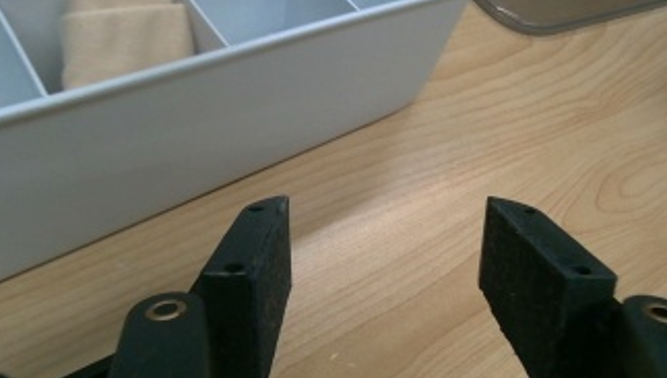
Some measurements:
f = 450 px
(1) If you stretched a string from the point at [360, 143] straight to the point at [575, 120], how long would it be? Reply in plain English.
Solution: Going straight from the point at [360, 143] to the point at [575, 120] covers 14.2 centimeters.
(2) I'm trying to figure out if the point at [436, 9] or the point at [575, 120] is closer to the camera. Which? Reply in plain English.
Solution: Of the point at [436, 9] and the point at [575, 120], the camera is closer to the point at [436, 9].
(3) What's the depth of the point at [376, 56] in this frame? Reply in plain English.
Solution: The point at [376, 56] lies at roughly 18.2 centimeters from the camera.
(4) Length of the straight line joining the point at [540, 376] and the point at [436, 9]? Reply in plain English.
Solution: A straight line from the point at [540, 376] to the point at [436, 9] would be 14.7 centimeters long.
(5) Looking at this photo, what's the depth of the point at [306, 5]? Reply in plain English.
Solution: The point at [306, 5] lies at roughly 22.2 centimeters from the camera.
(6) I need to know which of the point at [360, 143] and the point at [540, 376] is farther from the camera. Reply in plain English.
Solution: Checking the point at [360, 143] against the point at [540, 376], the farther from the camera turns out to be the point at [360, 143].
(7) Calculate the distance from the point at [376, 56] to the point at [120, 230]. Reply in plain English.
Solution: The real-world distance between the point at [376, 56] and the point at [120, 230] is approximately 12.3 centimeters.
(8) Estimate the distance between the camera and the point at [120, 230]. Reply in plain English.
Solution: In camera coordinates, the point at [120, 230] has a depth of 17.8 centimeters.
